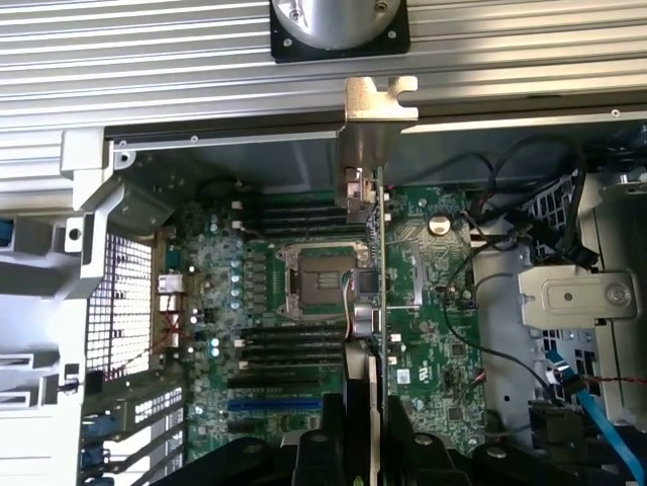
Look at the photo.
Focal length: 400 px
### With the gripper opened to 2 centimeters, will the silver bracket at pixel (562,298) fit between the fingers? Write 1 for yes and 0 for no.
0

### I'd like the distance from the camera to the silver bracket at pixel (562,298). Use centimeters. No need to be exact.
30 centimeters

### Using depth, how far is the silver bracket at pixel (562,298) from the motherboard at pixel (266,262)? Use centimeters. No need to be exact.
26 centimeters

